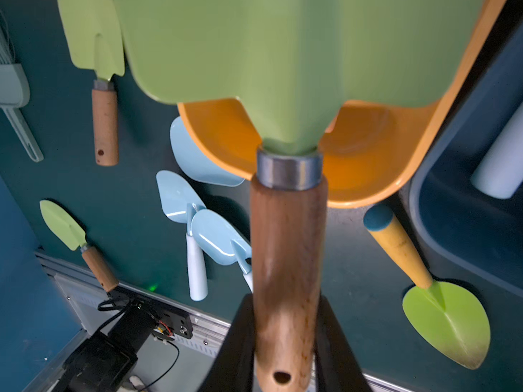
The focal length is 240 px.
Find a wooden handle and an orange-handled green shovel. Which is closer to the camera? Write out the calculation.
Wooden handle: pixel (92, 256), depth: about 41.7 cm
Orange-handled green shovel: pixel (443, 310), depth: about 25.4 cm
Comparison: 25.4 < 41.7
Answer: orange-handled green shovel
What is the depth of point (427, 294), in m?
0.251
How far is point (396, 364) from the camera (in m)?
0.325
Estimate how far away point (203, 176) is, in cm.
26.9
